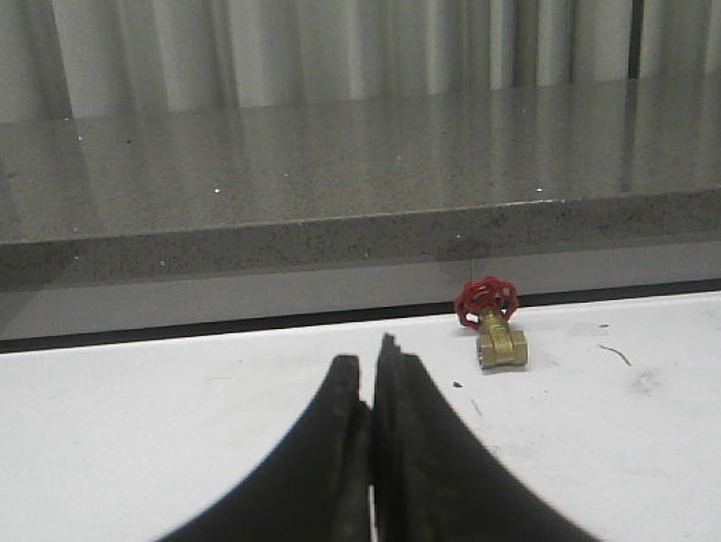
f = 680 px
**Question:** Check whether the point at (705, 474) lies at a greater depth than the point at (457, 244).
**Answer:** Nope.

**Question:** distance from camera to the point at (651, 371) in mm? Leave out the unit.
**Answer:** 480

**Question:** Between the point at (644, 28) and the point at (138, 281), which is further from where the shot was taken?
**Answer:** point at (644, 28)

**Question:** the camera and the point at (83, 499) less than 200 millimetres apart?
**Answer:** Nope.

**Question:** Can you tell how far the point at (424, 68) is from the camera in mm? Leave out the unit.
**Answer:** 1143

